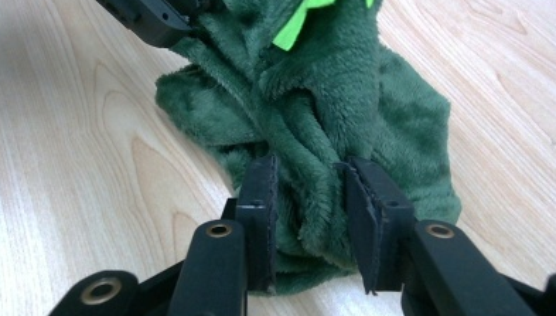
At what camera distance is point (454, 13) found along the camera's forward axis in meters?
0.236

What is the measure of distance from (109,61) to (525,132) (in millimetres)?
279

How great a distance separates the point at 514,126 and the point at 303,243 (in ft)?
0.576

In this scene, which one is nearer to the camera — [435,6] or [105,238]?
[105,238]

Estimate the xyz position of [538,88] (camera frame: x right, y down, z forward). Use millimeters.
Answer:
(176, -47, 203)

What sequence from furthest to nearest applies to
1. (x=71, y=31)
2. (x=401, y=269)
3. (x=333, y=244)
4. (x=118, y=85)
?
1. (x=71, y=31)
2. (x=118, y=85)
3. (x=333, y=244)
4. (x=401, y=269)

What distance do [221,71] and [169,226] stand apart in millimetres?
85

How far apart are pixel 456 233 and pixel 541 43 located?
0.241 metres

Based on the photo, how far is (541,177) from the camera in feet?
0.576

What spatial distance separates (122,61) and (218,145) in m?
0.112

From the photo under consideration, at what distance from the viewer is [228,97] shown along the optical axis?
16.0 cm

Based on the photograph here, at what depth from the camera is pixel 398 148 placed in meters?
0.130

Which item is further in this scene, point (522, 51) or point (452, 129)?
point (522, 51)

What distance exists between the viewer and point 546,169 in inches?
7.00

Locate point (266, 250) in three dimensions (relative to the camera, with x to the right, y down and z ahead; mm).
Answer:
(-3, 22, 73)

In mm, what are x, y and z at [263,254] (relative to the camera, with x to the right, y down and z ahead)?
(-3, 23, 73)

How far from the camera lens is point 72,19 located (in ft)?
0.773

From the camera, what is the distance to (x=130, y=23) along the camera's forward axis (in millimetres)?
136

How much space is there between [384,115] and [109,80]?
7.07 inches

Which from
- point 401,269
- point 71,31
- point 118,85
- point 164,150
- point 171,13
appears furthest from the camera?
point 71,31

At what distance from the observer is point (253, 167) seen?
9.4cm

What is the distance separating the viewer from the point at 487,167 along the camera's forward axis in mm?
178

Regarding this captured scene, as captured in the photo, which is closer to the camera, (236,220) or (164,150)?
(236,220)
